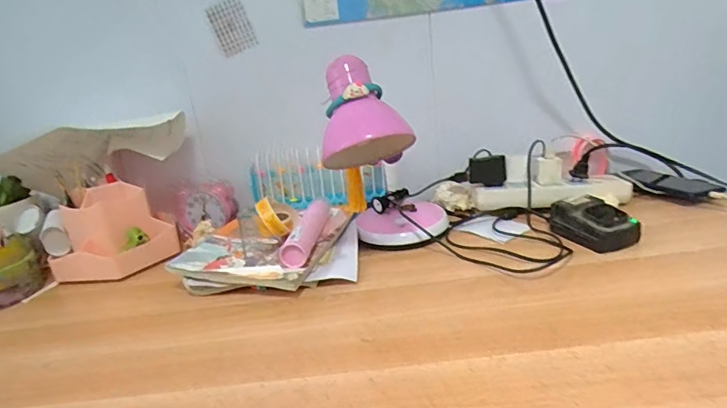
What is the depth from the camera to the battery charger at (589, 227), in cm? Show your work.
Opposite edges: (551, 205), (636, 243)
Physical span across the view ≈ 12.4 cm
Span in the image = √((636 - 551)² + (243 - 205)²) = 93 px
Focal length ≈ 480 px
Distance from the camera = focal length · physical span / span in the image = 480 · 12.4 / 93 = 64.0 cm
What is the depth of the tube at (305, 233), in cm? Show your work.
Opposite edges: (323, 199), (287, 267)
Physical span across the view ≈ 10.8 cm
Span in the image = √((323 - 287)² + (267 - 199)²) = 77 px
Distance from the camera = focal length · physical span / span in the image = 480 · 10.8 / 77 = 67.3 cm
